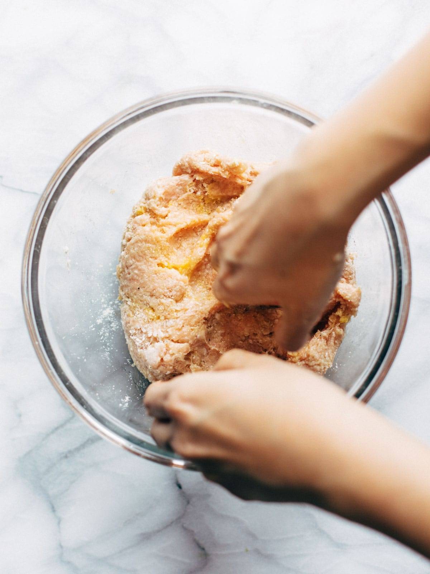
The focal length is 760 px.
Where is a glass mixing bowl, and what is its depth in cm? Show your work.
Position in the image: (97, 241)
Endpoints: (22, 281), (401, 218)
Span in the image = √((401 − 22)² + (281 − 218)²) = 384 px
Physical span ≈ 26.1 cm
Distance = focal length × physical span / span in the image = 760 × 26.1 / 384 = 51.7 cm
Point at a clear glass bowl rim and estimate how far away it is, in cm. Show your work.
Position in the image: (84, 153)
Endpoints: (24, 274), (405, 245)
Span in the image = √((405 − 24)² + (274 − 245)²) = 382 px
Physical span ≈ 24.9 cm
Distance = focal length × physical span / span in the image = 760 × 24.9 / 382 = 49.5 cm
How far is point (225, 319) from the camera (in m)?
0.49
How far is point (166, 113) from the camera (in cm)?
52.1
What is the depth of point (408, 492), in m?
0.37
